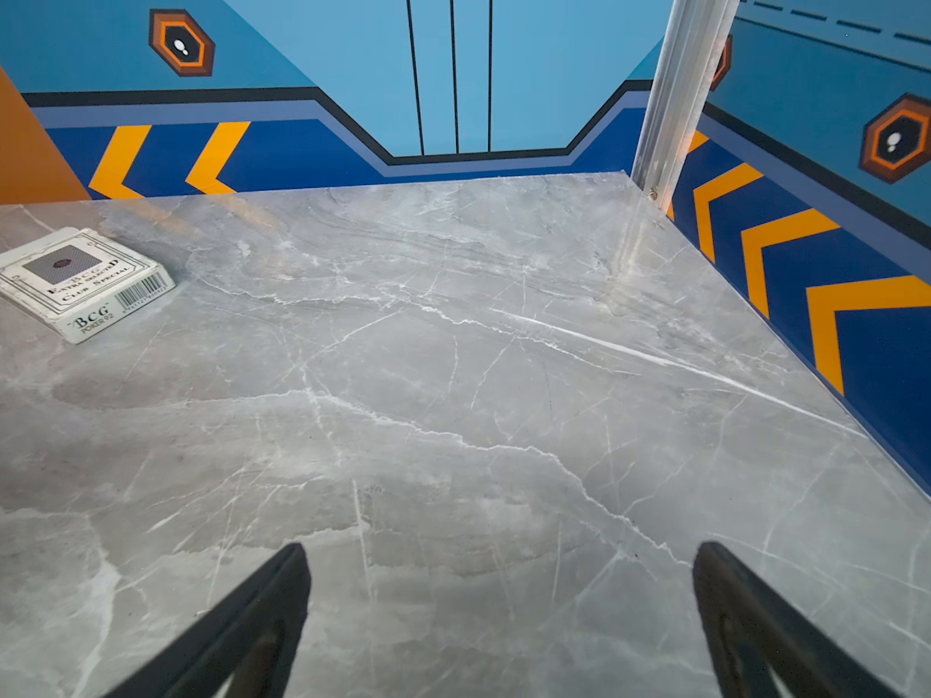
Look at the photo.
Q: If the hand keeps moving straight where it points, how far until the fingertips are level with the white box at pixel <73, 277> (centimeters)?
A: approx. 18.6 centimeters
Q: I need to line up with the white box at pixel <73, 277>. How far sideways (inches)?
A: left by 11.4 inches
